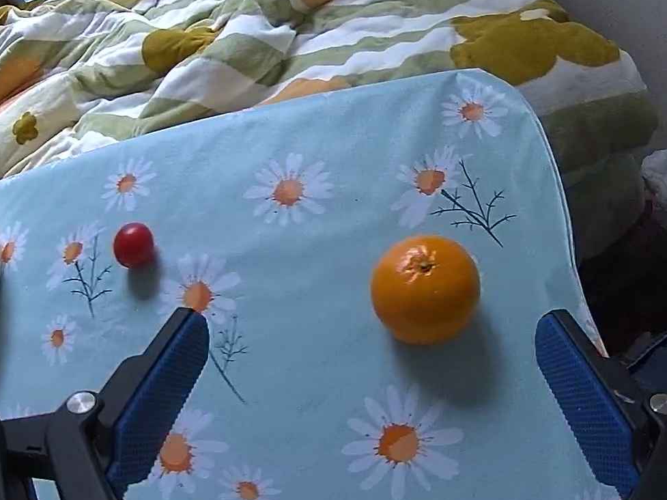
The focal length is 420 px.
Is the small red fruit near 135,244 less likely than the orange near 426,288 to fit entirely within the robot hand?
no
If I tell a helper to swap the orange near 426,288 with the small red fruit near 135,244, in which direction would they carry the orange near 426,288 across the image, right or left?
left
If you stood facing the lens, would the orange near 426,288 be on your right compared to the small red fruit near 135,244?
no
